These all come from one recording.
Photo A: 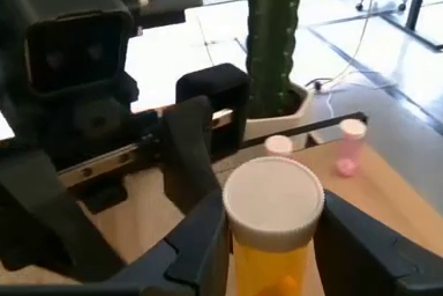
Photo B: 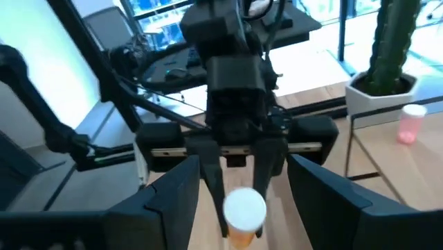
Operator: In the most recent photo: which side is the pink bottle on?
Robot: right
